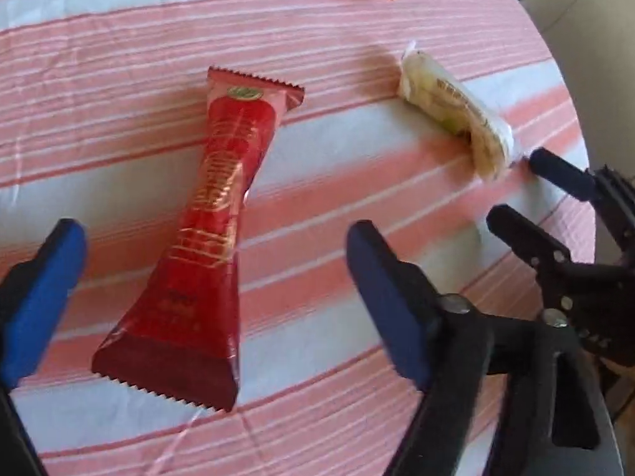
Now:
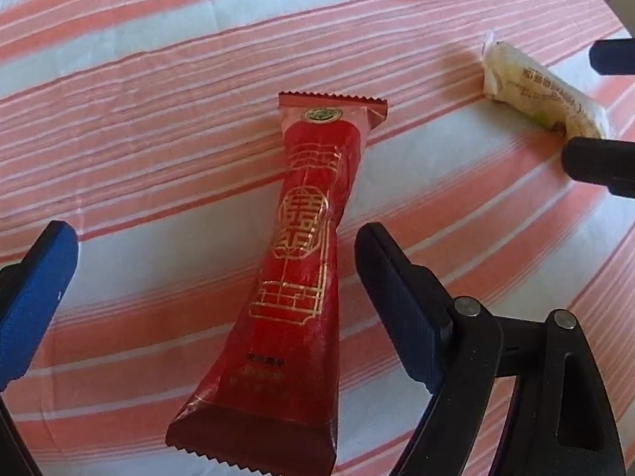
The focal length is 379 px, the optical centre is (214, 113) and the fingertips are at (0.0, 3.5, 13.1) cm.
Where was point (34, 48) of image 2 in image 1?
out of view
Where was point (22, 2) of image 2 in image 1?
out of view
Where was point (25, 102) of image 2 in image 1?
out of view
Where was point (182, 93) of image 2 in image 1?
[121, 57]
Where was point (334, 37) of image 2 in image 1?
[266, 23]
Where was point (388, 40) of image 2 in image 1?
[315, 33]
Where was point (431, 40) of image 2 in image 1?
[356, 39]
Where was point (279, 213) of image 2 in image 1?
[199, 172]
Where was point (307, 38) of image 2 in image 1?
[241, 20]
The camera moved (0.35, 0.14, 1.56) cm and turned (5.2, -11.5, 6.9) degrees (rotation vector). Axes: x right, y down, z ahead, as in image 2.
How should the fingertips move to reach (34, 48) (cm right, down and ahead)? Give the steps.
Same point in image 1: out of view, so can't triangulate
Depth by eye ≈ 17.4 cm
Right of the camera ≈ -9.0 cm
Down from the camera ≈ -3.2 cm
From the fingertips = (right, down, depth) − fingertips = (-9.0, -3.2, 17.4) − (0.0, 3.5, 13.1) = (-9.0, -6.7, 4.3) cm
Between the fingers? no
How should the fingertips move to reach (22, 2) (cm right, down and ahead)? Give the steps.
Same point in image 1: out of view, so can't triangulate
Depth by eye ≈ 19.9 cm
Right of the camera ≈ -11.4 cm
Down from the camera ≈ -6.6 cm
From the fingertips = (right, down, depth) − fingertips = (-11.4, -6.6, 19.9) − (0.0, 3.5, 13.1) = (-11.4, -10.1, 6.8) cm
Between the fingers? no
